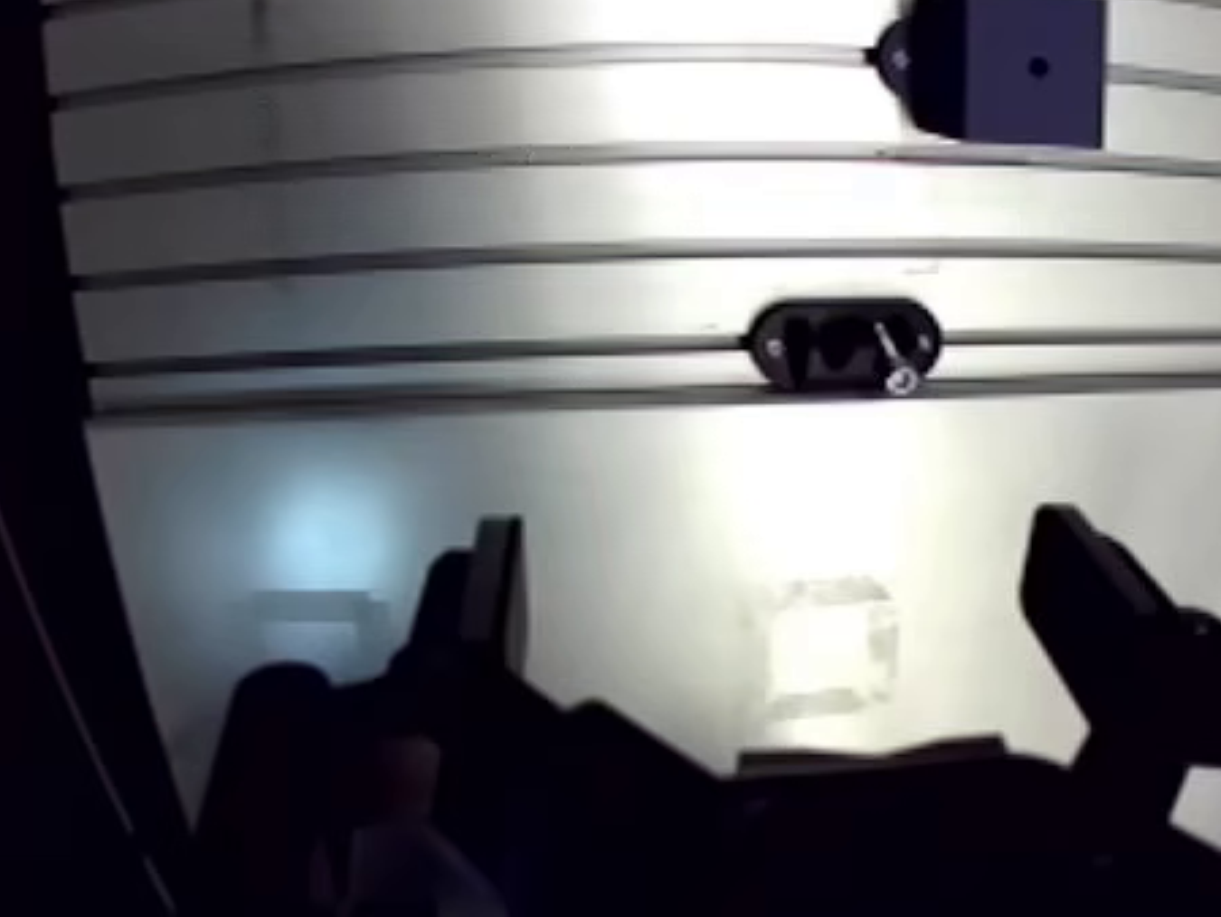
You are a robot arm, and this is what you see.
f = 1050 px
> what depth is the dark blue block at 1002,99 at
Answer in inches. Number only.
16.9
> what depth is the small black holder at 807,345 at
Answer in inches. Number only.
20.7
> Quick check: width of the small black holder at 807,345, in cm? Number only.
4.6
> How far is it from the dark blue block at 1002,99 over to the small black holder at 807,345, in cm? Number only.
16.3
